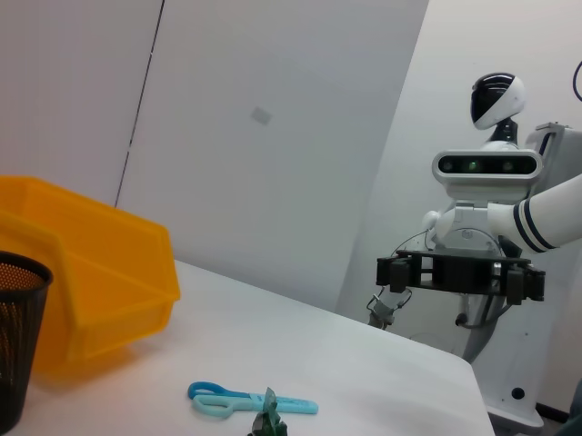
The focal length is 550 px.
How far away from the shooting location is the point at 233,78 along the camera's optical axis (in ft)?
2.900

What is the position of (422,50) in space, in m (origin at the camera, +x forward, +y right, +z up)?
(2.418, 0.595, 0.738)

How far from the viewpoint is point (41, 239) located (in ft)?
1.415

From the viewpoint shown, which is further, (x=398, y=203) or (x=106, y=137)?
(x=398, y=203)

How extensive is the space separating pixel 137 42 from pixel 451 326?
76.38 inches

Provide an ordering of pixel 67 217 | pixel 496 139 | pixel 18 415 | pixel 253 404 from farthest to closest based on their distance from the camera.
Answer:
pixel 496 139 > pixel 67 217 > pixel 253 404 > pixel 18 415

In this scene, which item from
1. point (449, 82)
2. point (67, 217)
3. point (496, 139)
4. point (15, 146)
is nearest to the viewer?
point (67, 217)

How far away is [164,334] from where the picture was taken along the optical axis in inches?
23.53

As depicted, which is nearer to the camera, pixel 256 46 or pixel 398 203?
pixel 256 46

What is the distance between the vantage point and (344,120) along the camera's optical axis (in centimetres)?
87.7

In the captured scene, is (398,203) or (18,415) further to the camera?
(398,203)

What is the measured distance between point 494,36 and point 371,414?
2212 millimetres

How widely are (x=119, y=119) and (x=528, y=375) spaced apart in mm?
1755

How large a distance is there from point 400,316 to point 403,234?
37.4cm

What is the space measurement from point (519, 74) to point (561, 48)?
19.3 centimetres

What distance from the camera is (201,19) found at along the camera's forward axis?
0.878 metres

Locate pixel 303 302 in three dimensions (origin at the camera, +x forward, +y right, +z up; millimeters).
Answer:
(928, 31, -137)

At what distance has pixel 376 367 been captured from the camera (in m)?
0.680

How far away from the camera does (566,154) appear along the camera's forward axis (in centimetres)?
194.5

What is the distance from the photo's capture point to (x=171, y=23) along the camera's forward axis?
0.885 m

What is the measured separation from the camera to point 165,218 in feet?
3.056

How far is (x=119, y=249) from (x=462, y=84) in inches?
85.49

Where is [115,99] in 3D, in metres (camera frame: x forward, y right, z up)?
(0.848, -0.258, 0.184)
